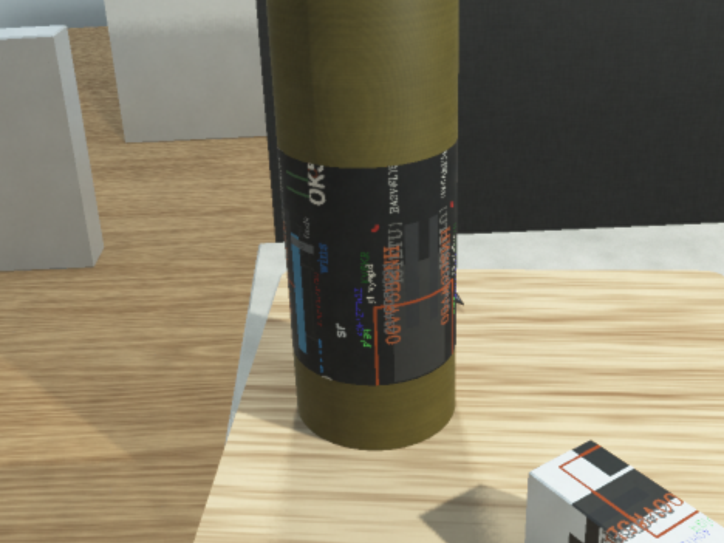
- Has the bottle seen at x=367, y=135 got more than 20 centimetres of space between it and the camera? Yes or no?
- yes
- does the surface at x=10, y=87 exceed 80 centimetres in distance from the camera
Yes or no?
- yes
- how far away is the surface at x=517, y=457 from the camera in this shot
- ~45.4 centimetres
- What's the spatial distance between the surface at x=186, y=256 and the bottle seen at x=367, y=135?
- ~179.4 centimetres
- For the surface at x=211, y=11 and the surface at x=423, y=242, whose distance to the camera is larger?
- the surface at x=211, y=11
